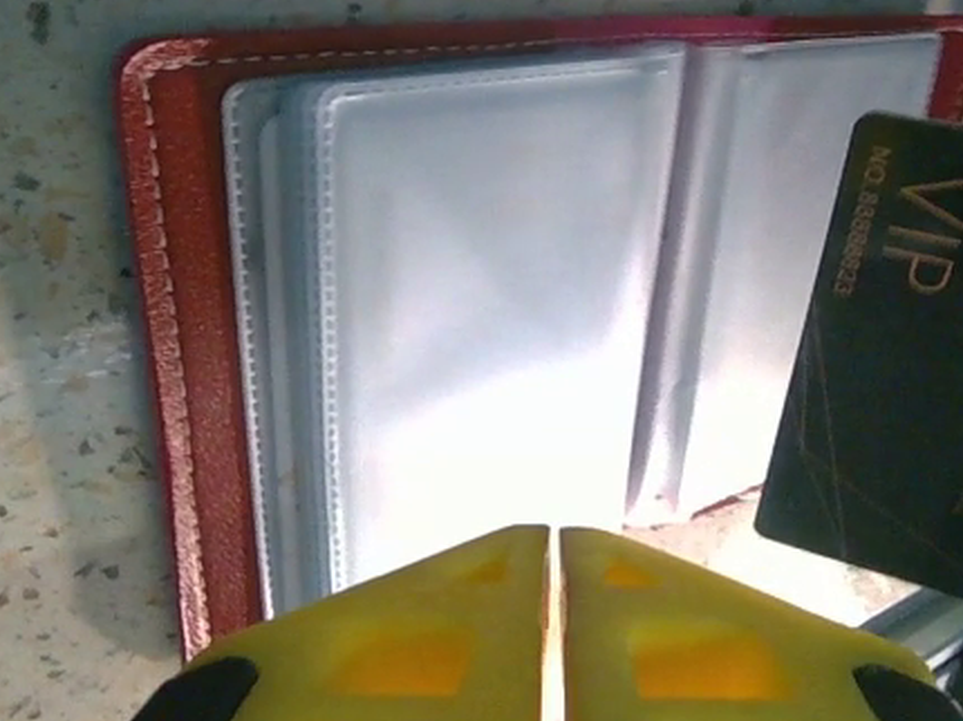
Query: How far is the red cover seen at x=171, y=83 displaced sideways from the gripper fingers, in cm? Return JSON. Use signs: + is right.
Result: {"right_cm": -4.2}
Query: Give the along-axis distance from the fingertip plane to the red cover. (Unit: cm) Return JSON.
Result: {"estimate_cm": 2.4}
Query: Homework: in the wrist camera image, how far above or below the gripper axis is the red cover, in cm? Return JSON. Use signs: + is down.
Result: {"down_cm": -4.6}
